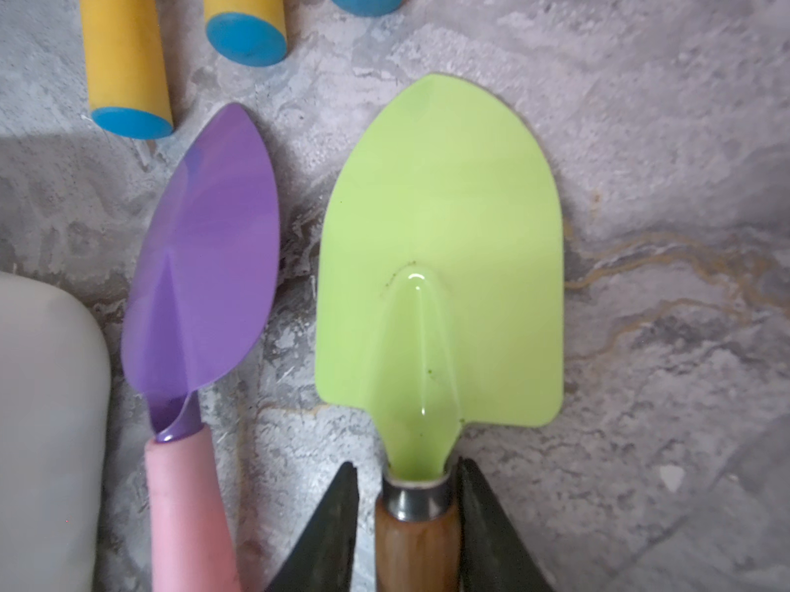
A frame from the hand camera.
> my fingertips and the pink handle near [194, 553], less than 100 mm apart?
Yes.
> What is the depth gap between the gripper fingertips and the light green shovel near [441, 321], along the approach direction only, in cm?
1.1 cm.
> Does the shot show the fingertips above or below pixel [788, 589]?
Above.
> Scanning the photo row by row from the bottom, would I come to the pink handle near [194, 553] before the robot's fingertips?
Yes.
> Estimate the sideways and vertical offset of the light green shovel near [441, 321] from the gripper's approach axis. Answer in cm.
Right: 0.7 cm, up: 4.3 cm.
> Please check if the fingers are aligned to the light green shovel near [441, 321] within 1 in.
No.
